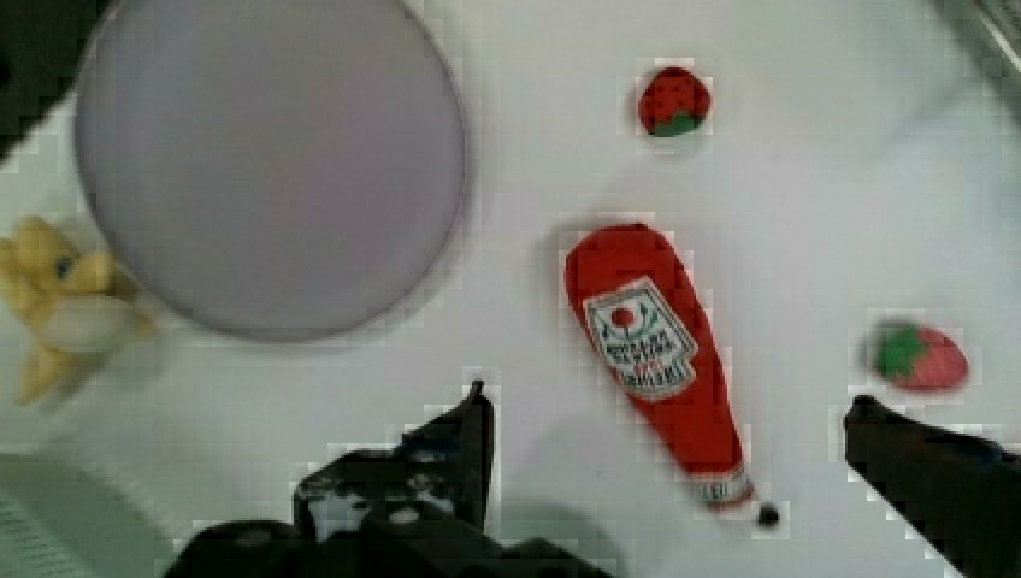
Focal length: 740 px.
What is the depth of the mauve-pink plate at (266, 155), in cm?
41.9
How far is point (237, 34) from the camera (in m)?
0.42
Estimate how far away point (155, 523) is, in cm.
45.8
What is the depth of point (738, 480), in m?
0.45
